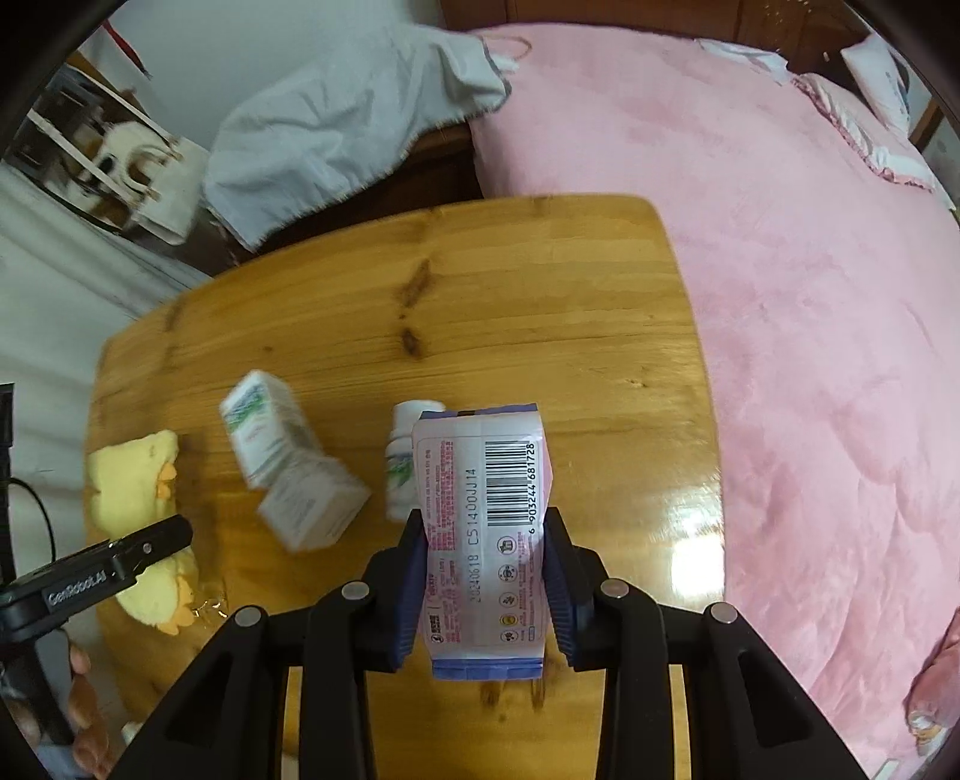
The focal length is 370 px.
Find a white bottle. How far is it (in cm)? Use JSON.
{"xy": [401, 486], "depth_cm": 16.0}
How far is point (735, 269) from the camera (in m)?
0.30
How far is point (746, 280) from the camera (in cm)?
30.0
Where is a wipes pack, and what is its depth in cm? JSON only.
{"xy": [481, 467], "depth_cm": 10.5}
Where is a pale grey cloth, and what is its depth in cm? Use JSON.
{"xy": [331, 128], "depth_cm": 42.7}
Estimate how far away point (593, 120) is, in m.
0.36
